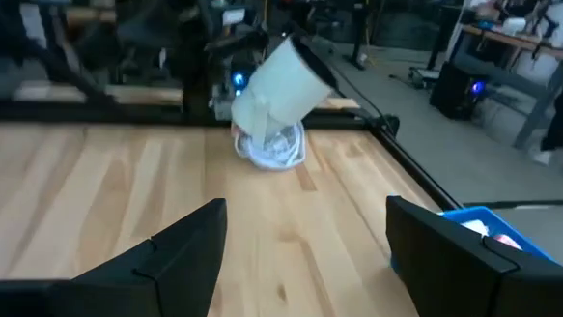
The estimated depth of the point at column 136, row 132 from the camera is 0.56 m.
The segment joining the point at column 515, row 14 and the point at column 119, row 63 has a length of 4.04 m.
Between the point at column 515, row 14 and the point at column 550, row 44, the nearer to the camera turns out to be the point at column 550, row 44.
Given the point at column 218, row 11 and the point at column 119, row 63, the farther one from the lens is the point at column 218, row 11.
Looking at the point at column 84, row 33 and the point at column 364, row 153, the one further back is the point at column 364, row 153.
